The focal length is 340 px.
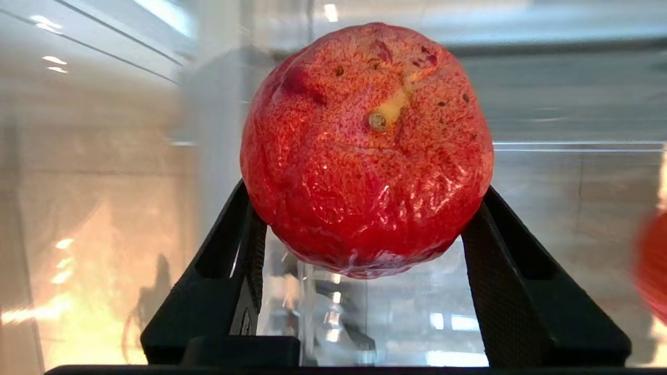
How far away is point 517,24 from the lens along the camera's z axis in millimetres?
214

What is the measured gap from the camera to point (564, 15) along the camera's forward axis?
206 millimetres

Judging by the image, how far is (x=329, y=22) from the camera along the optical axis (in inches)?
8.68

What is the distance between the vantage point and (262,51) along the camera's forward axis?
0.774 feet
